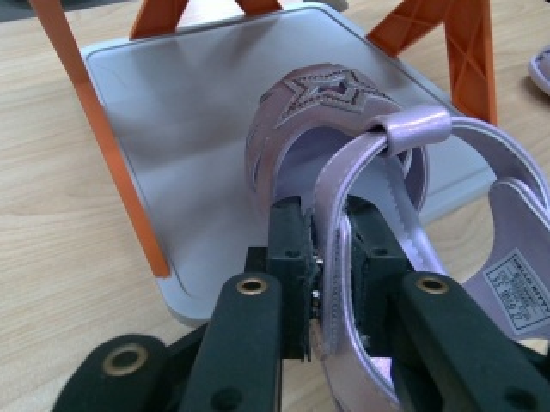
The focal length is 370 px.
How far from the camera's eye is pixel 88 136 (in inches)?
9.98

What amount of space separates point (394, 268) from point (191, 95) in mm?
236

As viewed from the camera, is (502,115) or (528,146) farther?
(502,115)

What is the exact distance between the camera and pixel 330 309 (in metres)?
0.08

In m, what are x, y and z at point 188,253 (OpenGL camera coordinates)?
(-0.044, -0.024, -0.191)

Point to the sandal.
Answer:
[348,129]

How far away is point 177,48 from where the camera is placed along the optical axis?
0.31 metres

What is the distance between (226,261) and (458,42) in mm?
215

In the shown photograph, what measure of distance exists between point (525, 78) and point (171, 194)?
1.048 feet

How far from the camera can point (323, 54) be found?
12.35 inches

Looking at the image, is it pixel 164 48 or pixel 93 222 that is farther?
pixel 164 48

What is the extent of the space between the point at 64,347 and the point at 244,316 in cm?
14.7

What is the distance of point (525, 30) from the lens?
0.38m

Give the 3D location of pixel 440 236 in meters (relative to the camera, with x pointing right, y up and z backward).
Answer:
(0.096, -0.017, -0.214)

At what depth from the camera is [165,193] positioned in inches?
8.45

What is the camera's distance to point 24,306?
0.590 feet

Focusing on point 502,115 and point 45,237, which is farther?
point 502,115

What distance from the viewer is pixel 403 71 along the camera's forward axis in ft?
0.98
